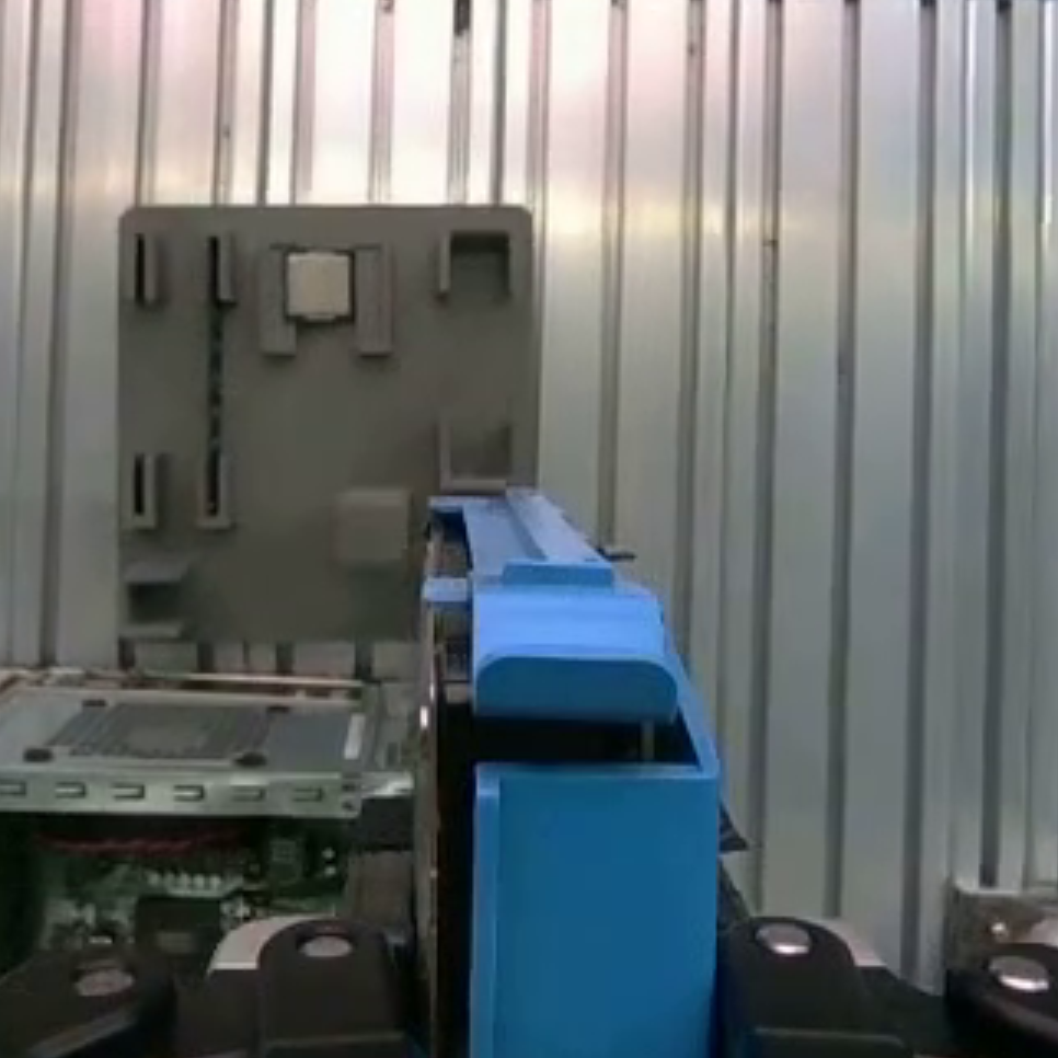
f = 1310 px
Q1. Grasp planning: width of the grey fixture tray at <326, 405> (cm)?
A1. 20.9

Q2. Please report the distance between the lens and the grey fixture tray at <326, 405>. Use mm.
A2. 653

